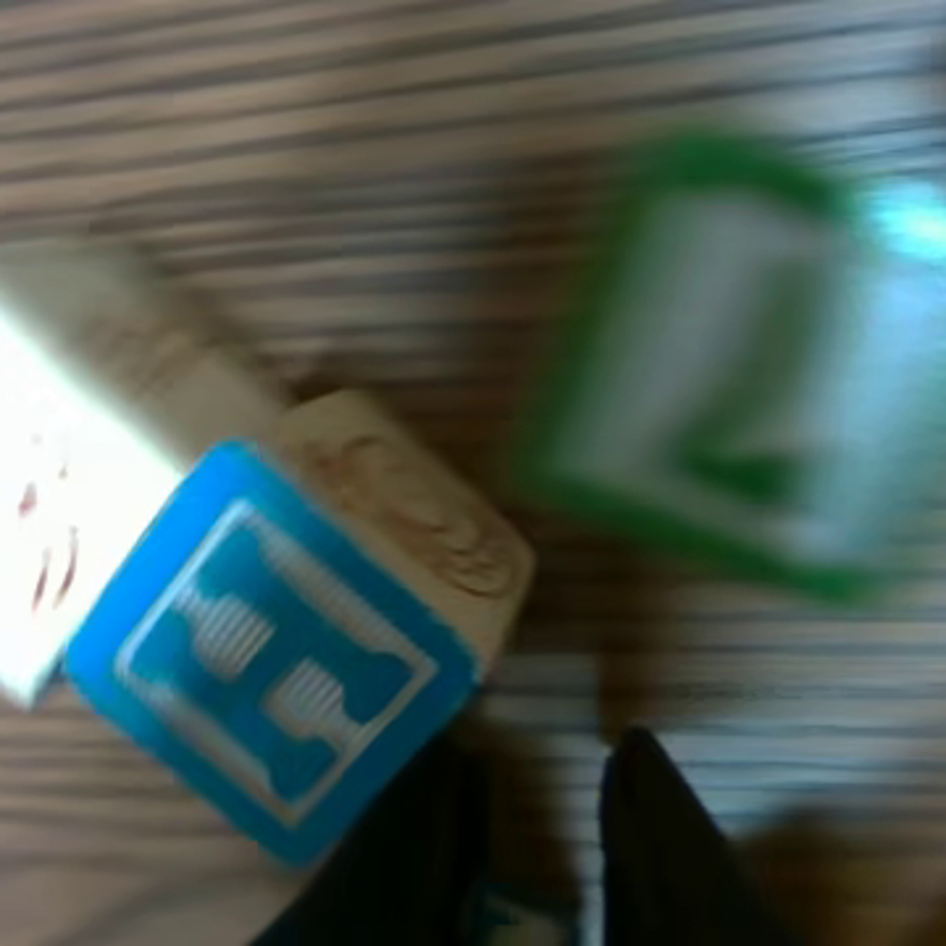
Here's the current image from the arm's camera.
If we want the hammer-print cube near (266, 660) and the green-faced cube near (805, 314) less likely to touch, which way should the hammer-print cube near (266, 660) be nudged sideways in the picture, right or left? left
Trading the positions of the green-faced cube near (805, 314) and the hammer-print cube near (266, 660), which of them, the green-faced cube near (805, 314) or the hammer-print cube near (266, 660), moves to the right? the hammer-print cube
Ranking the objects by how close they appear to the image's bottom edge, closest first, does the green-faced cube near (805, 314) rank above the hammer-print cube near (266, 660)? no
